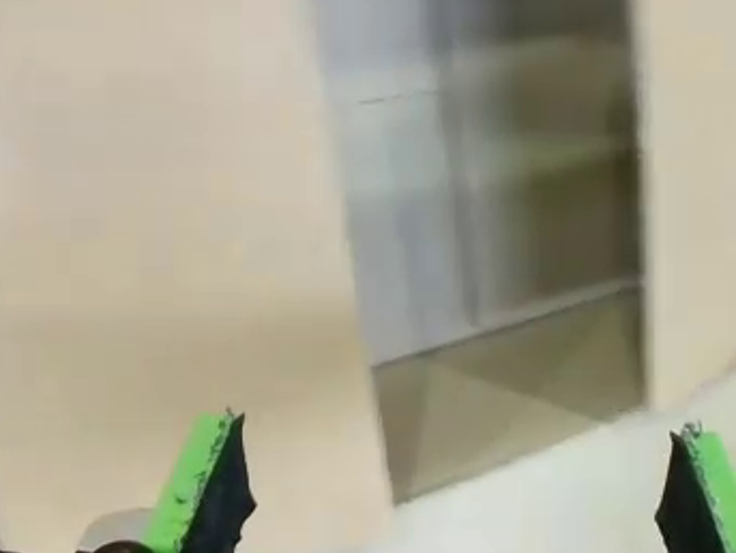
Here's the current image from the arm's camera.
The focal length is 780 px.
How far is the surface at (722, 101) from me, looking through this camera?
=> around 26.3 cm
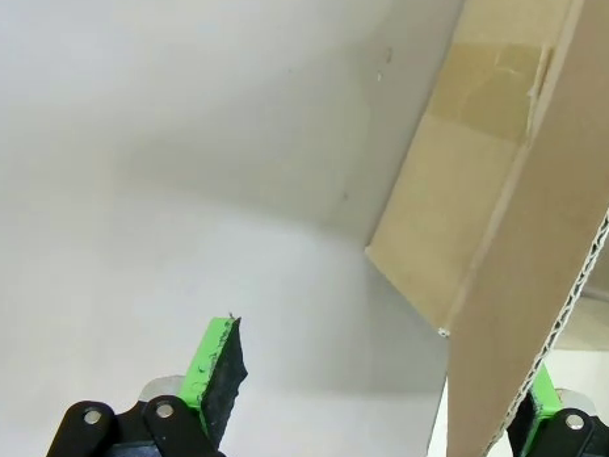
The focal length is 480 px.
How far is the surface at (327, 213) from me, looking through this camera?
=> around 29.5 cm
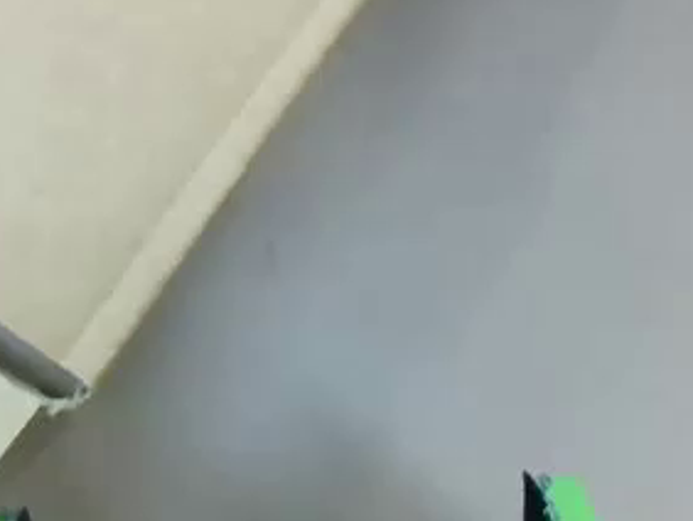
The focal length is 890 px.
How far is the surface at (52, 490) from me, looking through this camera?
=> around 23.3 cm
